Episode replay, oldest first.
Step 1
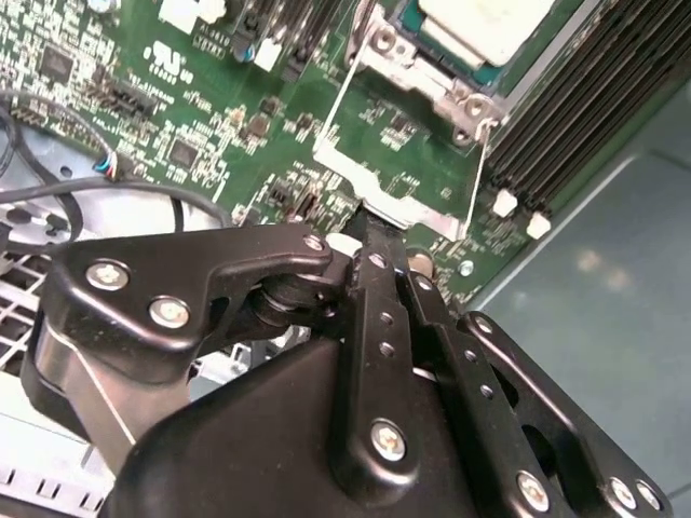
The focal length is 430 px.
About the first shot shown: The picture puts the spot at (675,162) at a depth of 16.3 cm.
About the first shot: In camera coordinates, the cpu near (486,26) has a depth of 15.8 cm.
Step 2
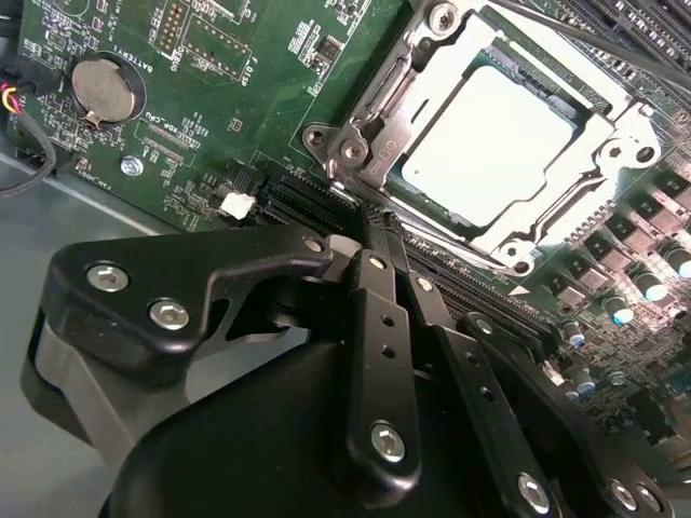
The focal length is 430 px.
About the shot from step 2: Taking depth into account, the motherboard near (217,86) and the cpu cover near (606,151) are 12.6 cm apart.
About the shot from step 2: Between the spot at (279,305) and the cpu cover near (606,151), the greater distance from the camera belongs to the cpu cover near (606,151).
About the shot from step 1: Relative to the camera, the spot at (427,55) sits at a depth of 16.7 cm.
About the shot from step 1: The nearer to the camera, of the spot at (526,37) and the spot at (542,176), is the spot at (526,37).
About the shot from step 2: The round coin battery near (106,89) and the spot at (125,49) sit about 1.4 cm from each other.
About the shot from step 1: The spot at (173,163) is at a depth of 19.5 cm.
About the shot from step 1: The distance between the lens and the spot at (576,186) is 19.6 cm.
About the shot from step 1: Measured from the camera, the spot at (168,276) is 7.6 cm away.
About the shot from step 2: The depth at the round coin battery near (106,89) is 13.6 cm.
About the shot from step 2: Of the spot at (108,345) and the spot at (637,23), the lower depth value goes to the spot at (108,345).
